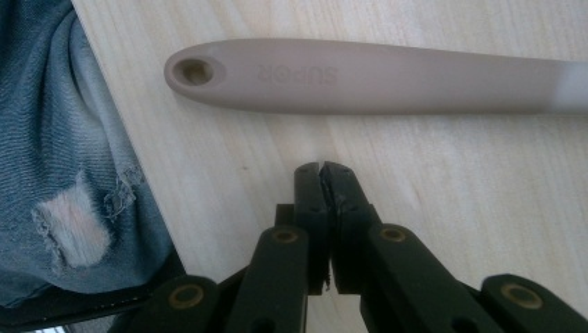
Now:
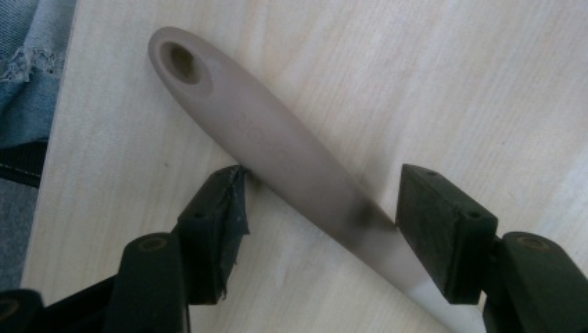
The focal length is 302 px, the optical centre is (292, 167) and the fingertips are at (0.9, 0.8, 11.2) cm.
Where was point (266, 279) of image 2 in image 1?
[400, 208]
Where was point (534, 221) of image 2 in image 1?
out of view
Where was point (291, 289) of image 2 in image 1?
[432, 202]
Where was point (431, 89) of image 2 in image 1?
out of view
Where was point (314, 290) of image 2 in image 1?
[455, 188]
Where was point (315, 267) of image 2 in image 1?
[437, 164]
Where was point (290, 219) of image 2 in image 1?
[377, 137]
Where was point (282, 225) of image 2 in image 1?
[373, 148]
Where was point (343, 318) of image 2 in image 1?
[510, 198]
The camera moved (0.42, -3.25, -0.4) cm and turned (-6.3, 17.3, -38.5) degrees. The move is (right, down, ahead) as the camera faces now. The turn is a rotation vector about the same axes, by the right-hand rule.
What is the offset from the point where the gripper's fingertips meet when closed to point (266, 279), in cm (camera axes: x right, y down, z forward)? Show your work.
In image 1: (400, 208)
Lens distortion: small
Without the rotation = (400, 208) rotated by (6.3, -17.3, 38.5) degrees = (275, 202)
Disparity in y = 202 - 279 = -77 px
Pixels from centre = 202 - 167 = 35 px
Depth = (focal length * move down - pixels from centre * move ahead) / disparity = (302 * (-3.25) - 35 * (-0.4)) / (-77) = (-981.5 - (-14)) / (-77) = -967.5 / (-77) = 12.6 cm
Right of the camera = (x - centre x) * depth / focal length = (266 - 292) * 12.6 / 302 = -1.1 cm
Down from the camera = (y - centre y) * depth / focal length = (279 - 167) * 12.6 / 302 = 4.7 cm
From the fingertips = (right, down, depth) - fingertips = (-1.1, 4.7, 12.6) - (0.9, 0.8, 11.2) = (-2.0, 3.9, 1.4) cm
If I closed now, would that point be between the fingertips? no
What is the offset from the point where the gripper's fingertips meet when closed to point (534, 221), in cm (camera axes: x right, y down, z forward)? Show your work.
In image 1: out of view, so can't triangulate
Estimated depth ≈ 12.7 cm
Right of the camera = (x - centre x) * depth / focal length = (534 - 292) * 12.7 / 302 = 10.2 cm
Down from the camera = (y - centre y) * depth / focal length = (221 - 167) * 12.7 / 302 = 2.3 cm
From the fingertips = (right, down, depth) - fingertips = (10.2, 2.3, 12.7) - (0.9, 0.8, 11.2) = (9.3, 1.5, 1.5) cm
If I closed now, would that point be between the fingertips? no
